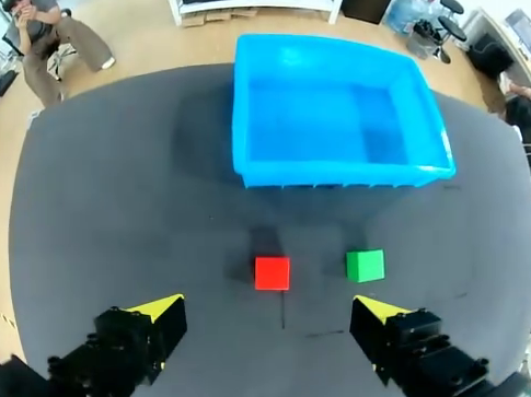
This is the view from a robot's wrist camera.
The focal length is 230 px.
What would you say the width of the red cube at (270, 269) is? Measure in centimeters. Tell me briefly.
The breadth of the red cube at (270, 269) is about 3.0 cm.
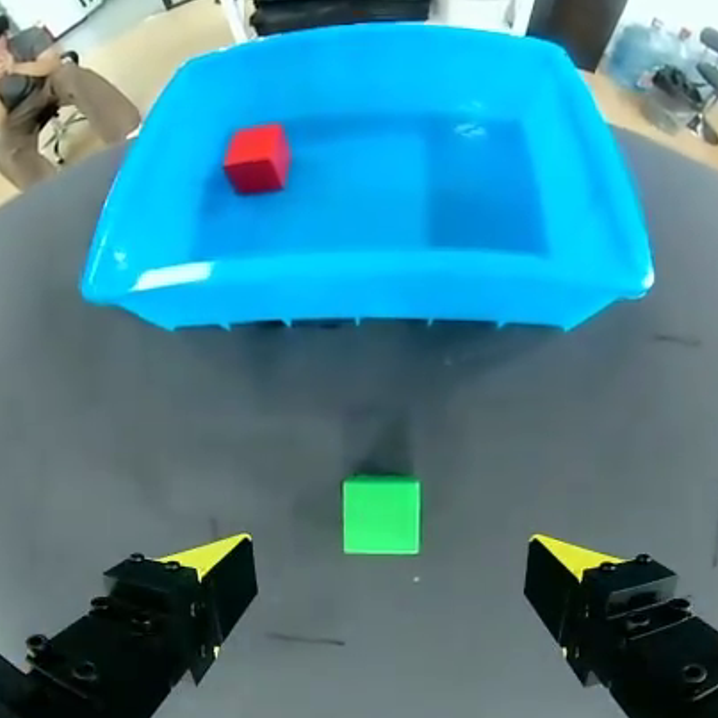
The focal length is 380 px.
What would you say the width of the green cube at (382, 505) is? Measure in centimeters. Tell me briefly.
The breadth of the green cube at (382, 505) is about 2.9 cm.
